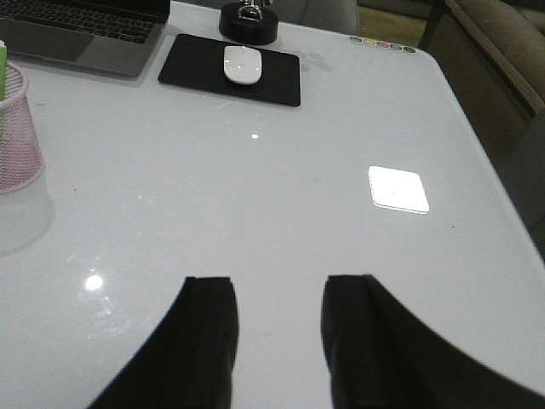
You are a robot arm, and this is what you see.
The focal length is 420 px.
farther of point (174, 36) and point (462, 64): point (462, 64)
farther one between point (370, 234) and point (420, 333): point (370, 234)
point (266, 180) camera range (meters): 0.49
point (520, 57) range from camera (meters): 1.13
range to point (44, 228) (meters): 0.39
